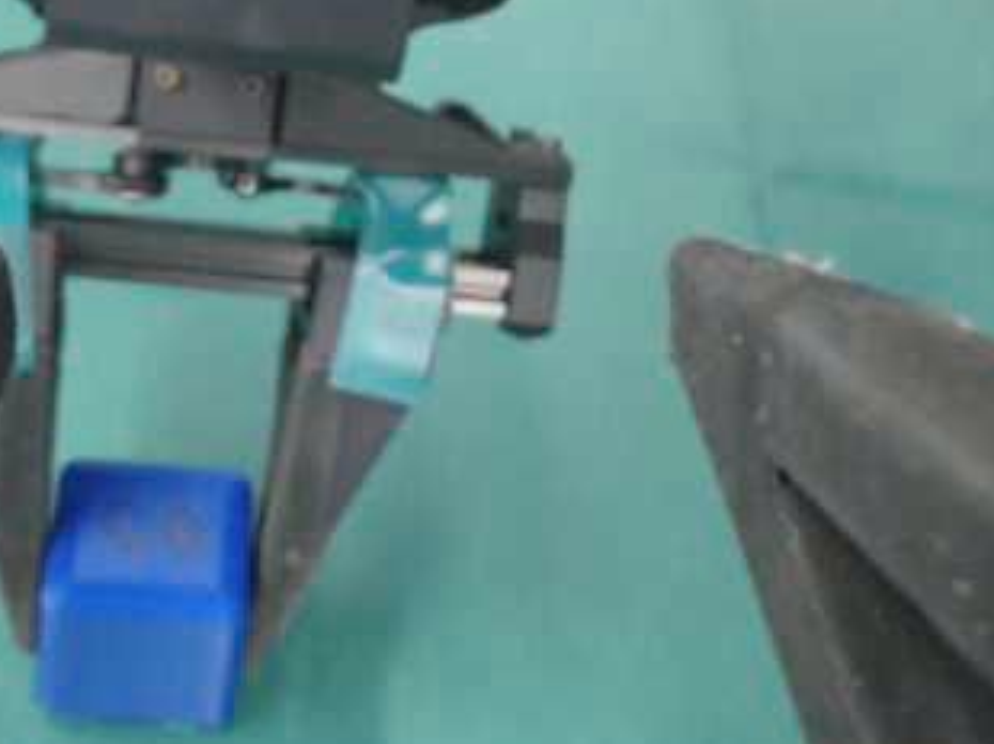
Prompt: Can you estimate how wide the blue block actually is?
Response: 3.8 centimetres

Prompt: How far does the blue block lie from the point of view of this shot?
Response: 39.0 centimetres

